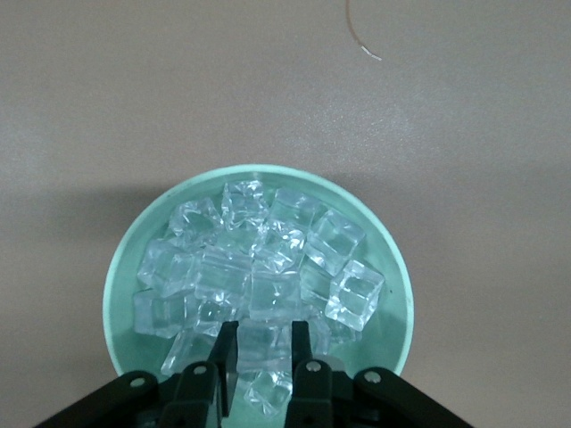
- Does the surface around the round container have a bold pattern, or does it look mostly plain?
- It looks mostly plain, with only a fine speckle and some soft shine.
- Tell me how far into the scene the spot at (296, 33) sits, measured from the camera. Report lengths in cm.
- I'd say 18.4 centimeters.
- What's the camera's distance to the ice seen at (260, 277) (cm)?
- I'd estimate 17.2 centimeters.
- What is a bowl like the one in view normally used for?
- It is normally used for holding food or other loose items.
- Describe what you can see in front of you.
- A round, pale green bowl filled with clear, ice-like cubes sits on a plain greyish-beige surface. My black gripper fingers reach in over the bowl from the bottom of the view. A thin, curved strand, brownish with a whitish tip, is visible near the top.
